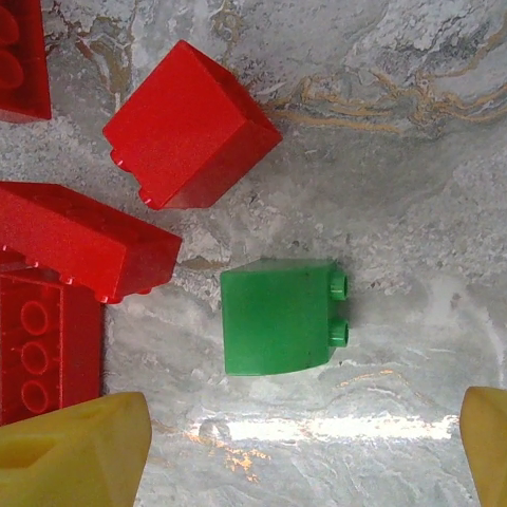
How far to go forward till I'm level with the green lego at x=284, y=326?
33 millimeters
Give the horizontal offset in the image from the fingertips to the green lego at x=284, y=326.
6 millimeters left
